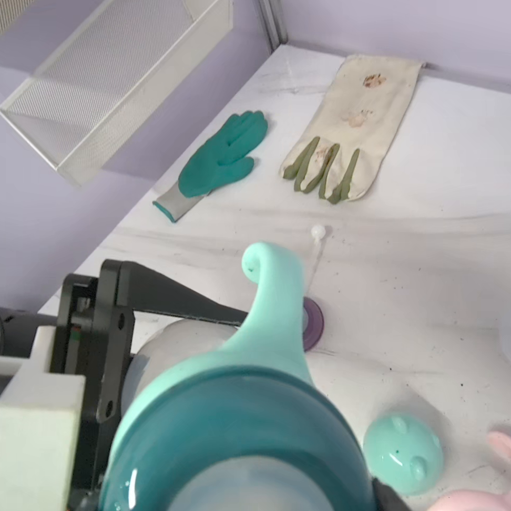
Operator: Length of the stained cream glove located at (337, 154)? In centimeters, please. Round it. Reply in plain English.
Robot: Tip to tip, the stained cream glove located at (337, 154) measures about 23 centimeters.
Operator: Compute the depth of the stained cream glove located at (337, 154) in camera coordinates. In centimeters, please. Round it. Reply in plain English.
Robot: The distance between the lens and the stained cream glove located at (337, 154) is 51 centimeters.
